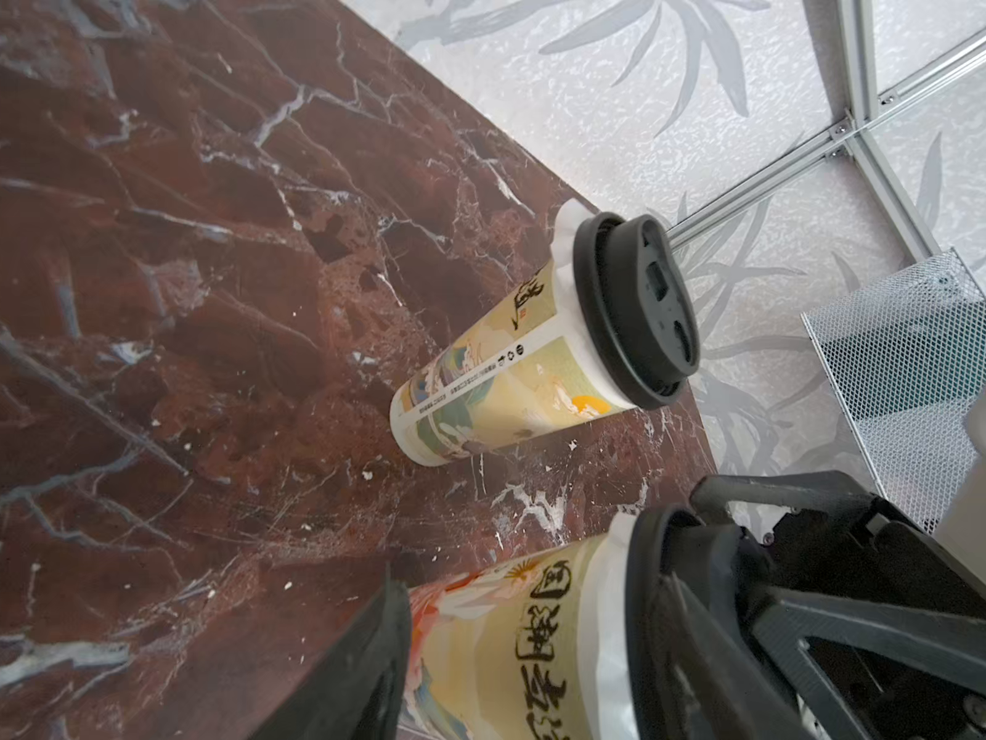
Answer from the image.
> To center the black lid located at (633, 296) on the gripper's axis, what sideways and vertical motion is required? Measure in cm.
The gripper should go 4.0 centimetres to the right and 3.8 centimetres up.
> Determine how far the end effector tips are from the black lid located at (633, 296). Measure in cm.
10.9 centimetres away.
